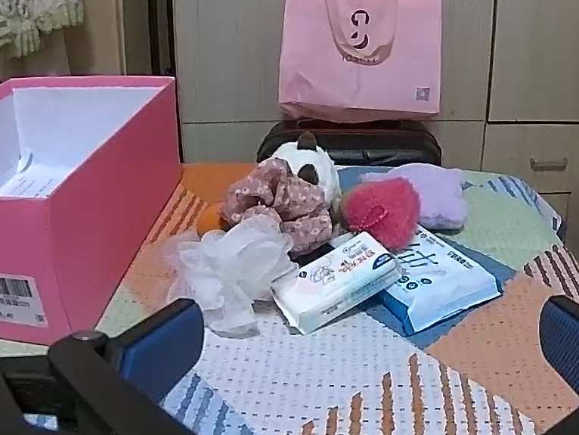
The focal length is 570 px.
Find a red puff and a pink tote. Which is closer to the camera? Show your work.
Red puff: pixel (384, 212), depth ≈ 42.2 cm
Pink tote: pixel (361, 49), depth ≈ 109.4 cm
Depths: 42.2 < 109.4
Closer: red puff
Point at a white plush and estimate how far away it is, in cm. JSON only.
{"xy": [304, 166], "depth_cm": 46.3}
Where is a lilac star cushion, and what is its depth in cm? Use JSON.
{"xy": [437, 197], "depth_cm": 49.3}
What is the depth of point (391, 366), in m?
0.338
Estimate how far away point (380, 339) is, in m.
0.363
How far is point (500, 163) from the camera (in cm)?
135.8
